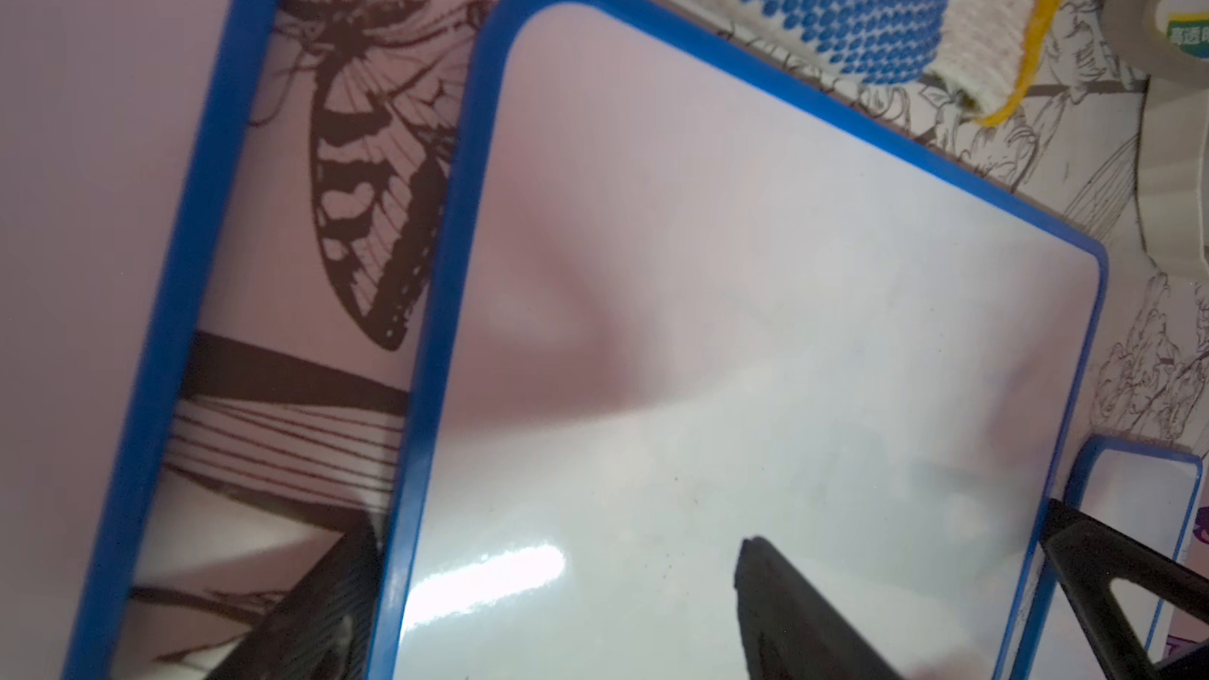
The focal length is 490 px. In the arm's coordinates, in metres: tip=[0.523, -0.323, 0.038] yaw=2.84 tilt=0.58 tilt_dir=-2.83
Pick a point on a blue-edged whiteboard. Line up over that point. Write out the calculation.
Blue-edged whiteboard: pixel (757, 327)
Going straight down, the gripper lands at: (530, 522)
Offset right in the picture: about 0.061 m
Offset up in the picture: about 0.035 m
Picture right, in the arm's axes = (cos(yaw), sin(yaw)) = (cos(2.84), sin(2.84)) = (-0.955, 0.297)
Picture up, in the arm's axes = (-sin(yaw), cos(yaw)) = (-0.297, -0.955)
Move = offset right * picture right + offset up * picture up = 0.061 * (-0.955, 0.297) + 0.035 * (-0.297, -0.955) = (-0.069, -0.015) m
New position = tip + move = (0.523, -0.323) + (-0.069, -0.015) = (0.454, -0.338) m
Distance to move = sqrt((-0.069)^2 + (-0.015)^2) = 0.071 m
Lined up before moving (within 0.02 m)? 0.071 >= 0.02, so no
